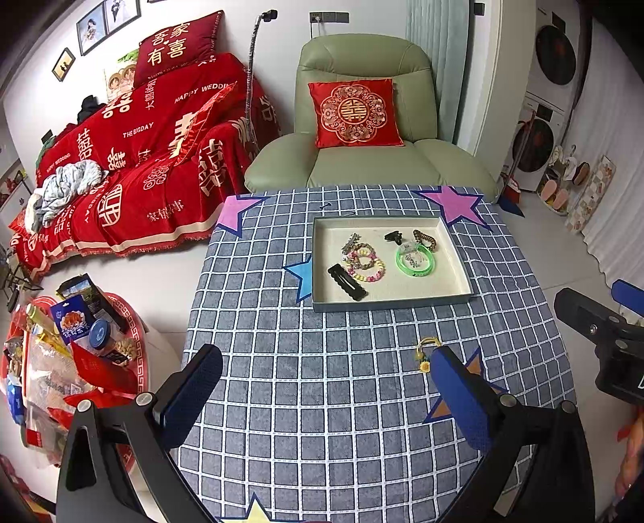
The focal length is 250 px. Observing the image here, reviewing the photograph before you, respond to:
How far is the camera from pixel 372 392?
33.6cm

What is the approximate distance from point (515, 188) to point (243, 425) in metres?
1.906

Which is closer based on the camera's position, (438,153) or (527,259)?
(438,153)

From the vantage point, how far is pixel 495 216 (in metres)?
0.565

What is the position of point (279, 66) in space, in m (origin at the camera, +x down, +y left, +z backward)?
(-1.357, 0.297, -1.170)

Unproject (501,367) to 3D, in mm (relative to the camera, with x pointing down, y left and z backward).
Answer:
(161, -309, -333)

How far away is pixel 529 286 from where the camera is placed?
426 millimetres

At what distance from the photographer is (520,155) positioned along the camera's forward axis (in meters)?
1.128

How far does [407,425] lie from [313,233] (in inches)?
15.17

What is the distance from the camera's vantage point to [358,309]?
414mm

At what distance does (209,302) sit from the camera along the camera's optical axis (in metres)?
0.438

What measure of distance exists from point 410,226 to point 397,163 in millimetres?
500

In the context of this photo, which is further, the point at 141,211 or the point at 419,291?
the point at 141,211

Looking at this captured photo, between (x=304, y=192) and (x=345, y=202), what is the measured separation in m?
0.120

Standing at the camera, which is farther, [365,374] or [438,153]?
[438,153]

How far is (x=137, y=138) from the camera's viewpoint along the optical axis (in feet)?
3.747

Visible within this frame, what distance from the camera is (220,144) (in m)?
0.834
